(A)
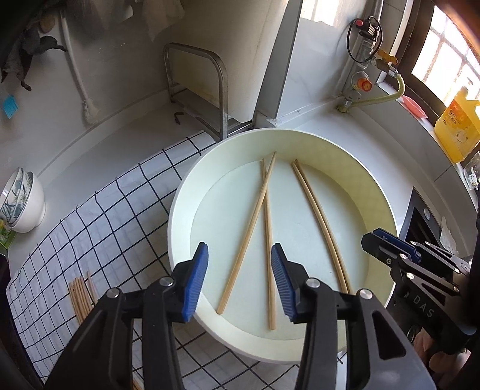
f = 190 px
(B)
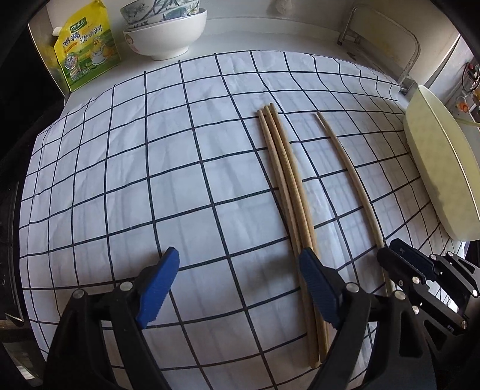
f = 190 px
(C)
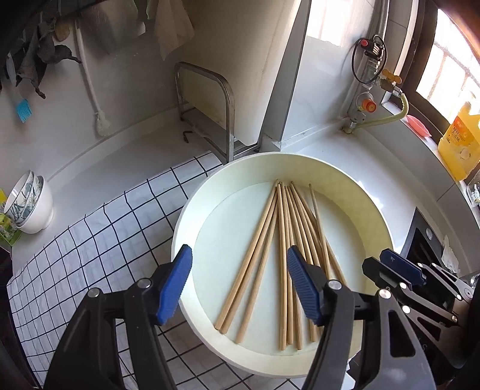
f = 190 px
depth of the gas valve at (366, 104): 32.1 cm.
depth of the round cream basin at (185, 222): 20.4 cm.
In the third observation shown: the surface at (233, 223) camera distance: 25.7 cm.
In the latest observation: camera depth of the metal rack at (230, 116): 25.7 cm.
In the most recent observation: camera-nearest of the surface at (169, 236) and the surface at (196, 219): The surface at (196, 219).
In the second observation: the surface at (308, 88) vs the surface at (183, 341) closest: The surface at (183, 341).
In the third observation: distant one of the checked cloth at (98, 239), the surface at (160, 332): The checked cloth at (98, 239).
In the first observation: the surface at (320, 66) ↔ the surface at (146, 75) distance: 37.0 cm.
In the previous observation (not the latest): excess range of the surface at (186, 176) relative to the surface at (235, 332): 3.8 cm.
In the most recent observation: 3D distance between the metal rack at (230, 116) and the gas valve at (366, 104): 34.8 cm.
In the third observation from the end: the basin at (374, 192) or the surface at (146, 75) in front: The basin at (374, 192).
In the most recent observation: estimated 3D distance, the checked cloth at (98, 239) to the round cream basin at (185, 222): 19.2 cm.
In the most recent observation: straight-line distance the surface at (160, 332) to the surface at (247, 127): 32.0 cm.
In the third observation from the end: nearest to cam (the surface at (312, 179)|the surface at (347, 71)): The surface at (312, 179).
